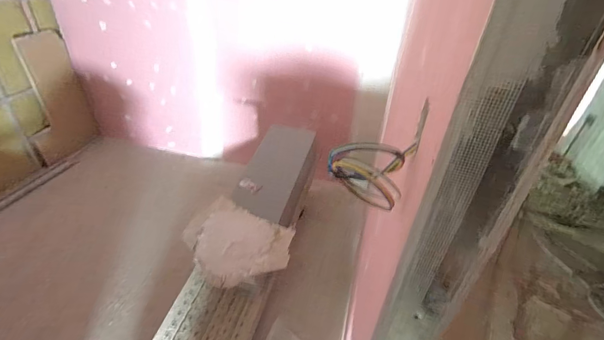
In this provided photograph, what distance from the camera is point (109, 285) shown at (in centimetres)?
168.1

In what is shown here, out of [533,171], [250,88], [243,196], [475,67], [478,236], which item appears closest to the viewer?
[475,67]

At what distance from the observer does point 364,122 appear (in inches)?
94.81

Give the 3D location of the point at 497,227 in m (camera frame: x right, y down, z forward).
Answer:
(0.224, 0.066, 0.366)

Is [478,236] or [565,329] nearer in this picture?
[478,236]

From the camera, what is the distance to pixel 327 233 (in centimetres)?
215.4

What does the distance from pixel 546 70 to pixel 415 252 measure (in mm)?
251

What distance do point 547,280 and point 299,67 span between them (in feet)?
6.803

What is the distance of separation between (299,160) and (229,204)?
46.7cm

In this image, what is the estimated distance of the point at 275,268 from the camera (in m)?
1.478

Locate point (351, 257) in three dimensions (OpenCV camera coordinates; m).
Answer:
(0.316, 0.557, 2.032)

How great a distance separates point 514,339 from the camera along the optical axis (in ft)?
5.764

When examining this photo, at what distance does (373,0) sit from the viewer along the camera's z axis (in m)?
2.020

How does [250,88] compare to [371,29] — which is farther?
[250,88]

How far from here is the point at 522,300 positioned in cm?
189.6

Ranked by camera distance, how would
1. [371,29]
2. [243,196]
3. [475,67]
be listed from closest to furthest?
[475,67]
[243,196]
[371,29]

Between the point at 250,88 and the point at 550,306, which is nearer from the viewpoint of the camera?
the point at 550,306

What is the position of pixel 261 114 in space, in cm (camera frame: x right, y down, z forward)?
(-31.9, -43.5, 249.4)

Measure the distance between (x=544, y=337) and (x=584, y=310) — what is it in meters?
0.294

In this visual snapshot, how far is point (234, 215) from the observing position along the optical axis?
62.90 inches

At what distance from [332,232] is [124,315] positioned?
1.267 metres

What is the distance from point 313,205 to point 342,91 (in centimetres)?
85.0

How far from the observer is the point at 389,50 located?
2.105m
